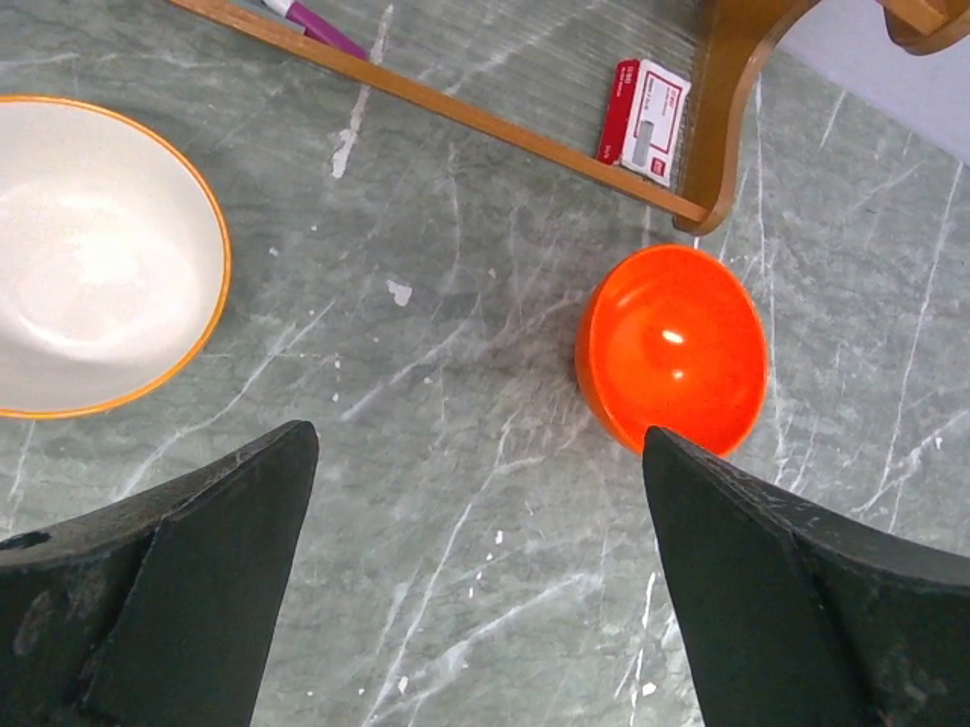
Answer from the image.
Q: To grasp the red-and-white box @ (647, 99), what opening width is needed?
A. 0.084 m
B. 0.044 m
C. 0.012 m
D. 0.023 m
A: B
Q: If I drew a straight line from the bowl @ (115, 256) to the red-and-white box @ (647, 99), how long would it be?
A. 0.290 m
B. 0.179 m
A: A
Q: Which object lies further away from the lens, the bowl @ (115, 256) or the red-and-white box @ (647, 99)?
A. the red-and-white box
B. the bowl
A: A
